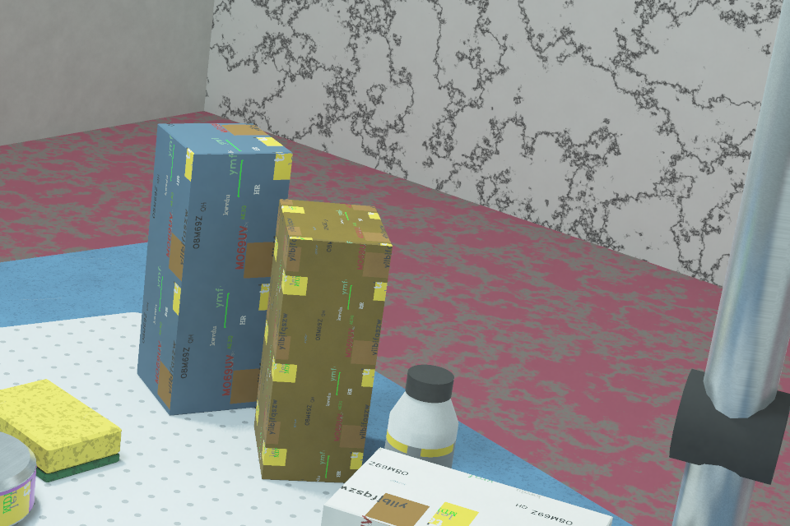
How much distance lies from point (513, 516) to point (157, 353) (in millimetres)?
339

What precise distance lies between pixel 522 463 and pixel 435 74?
11.861ft

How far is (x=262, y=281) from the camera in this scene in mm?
1101

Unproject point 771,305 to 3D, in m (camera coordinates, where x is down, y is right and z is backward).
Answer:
(0.022, 0.197, -0.804)

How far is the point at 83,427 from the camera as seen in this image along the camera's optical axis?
1.015 metres

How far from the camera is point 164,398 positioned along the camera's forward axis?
43.84 inches

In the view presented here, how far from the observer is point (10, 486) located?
919 millimetres

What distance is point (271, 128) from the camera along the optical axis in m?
5.088

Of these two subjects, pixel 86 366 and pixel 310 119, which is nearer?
pixel 86 366

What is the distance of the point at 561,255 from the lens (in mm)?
4303

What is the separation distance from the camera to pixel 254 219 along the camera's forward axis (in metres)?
1.080

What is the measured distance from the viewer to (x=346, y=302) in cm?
99.8

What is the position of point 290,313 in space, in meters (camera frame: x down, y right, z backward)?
(0.033, -0.068, -0.995)

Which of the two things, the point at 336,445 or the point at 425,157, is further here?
the point at 425,157

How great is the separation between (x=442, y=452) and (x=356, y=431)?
0.256 feet

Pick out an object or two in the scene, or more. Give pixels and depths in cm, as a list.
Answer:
- box (210, 264): 107.6 cm

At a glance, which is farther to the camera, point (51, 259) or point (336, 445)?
point (51, 259)

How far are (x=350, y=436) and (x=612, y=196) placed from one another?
341.9 cm
